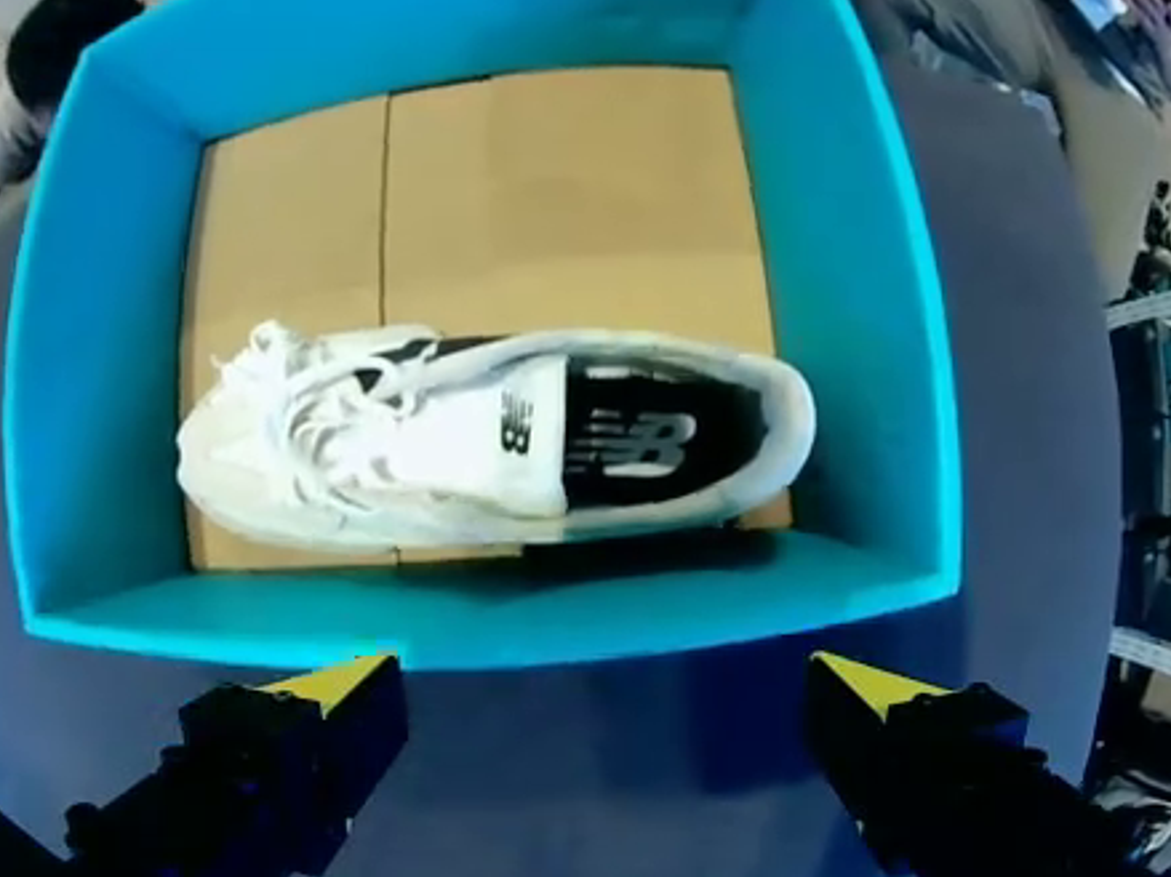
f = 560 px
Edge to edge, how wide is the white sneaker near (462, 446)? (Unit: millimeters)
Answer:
70 mm
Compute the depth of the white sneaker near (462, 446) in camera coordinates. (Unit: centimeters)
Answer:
18.7 cm
